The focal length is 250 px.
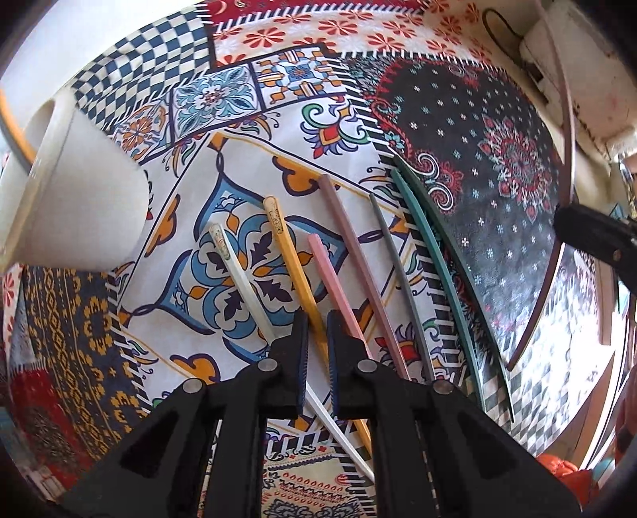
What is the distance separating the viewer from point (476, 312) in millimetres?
134

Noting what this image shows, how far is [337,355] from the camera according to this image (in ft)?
0.283

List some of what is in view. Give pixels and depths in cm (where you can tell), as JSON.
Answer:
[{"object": "white plastic cup", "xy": [76, 199]}, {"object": "patchwork-patterned cloth", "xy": [223, 96], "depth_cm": 14.2}]

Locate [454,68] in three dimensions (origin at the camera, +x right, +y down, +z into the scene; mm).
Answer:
(137, -190, 164)

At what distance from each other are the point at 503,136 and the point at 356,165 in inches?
6.16

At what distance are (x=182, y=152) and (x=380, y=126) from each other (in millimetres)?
136

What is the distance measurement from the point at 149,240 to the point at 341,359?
13.2 centimetres

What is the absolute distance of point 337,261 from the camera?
133 millimetres

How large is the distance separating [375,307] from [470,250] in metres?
0.077

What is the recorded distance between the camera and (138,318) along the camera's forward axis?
12.0 centimetres

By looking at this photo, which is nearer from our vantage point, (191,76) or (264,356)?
(264,356)

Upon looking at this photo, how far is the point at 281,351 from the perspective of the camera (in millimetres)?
90

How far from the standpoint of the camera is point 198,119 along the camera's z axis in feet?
0.457

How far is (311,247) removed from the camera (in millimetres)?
132

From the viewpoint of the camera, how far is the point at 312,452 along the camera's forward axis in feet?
0.384

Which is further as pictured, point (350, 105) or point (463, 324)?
point (350, 105)

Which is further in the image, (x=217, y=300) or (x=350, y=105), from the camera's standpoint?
(x=350, y=105)

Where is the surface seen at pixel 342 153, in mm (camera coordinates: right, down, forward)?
(15, -64, 142)
